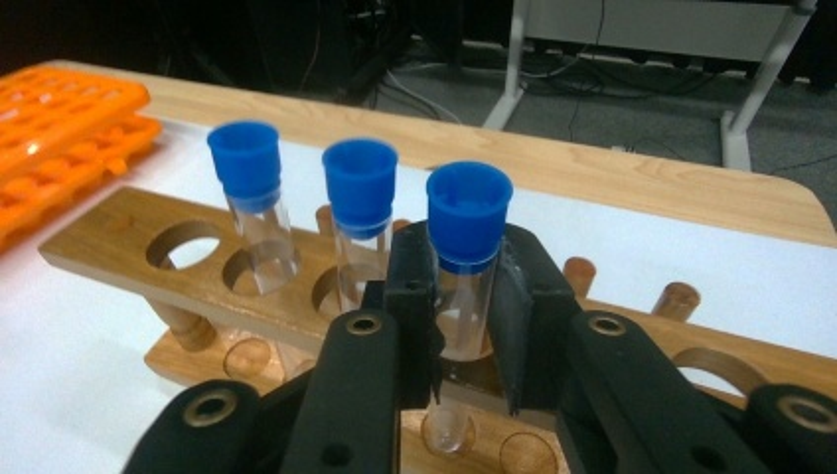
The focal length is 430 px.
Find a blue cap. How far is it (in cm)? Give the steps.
Position in the image: (468, 186)
Endpoints: (469, 162), (469, 271)
Span in the image = 271 - 162 = 109 px
Actual span ≈ 1.9 cm
Depth = focal length * actual span / span in the image = 430 * 1.9 / 109 = 7.5 cm
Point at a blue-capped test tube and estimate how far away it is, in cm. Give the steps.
Position in the image: (358, 160)
Endpoints: (357, 138), (374, 279)
Span in the image = sqrt((374 - 357)^2 + (279 - 138)^2) = 142 px
Actual span ≈ 3.2 cm
Depth = focal length * actual span / span in the image = 430 * 3.2 / 142 = 9.7 cm
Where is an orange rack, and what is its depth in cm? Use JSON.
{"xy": [74, 133], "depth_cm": 27.0}
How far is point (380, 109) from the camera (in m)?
1.673
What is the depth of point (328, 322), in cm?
11.1
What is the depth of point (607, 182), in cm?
31.3
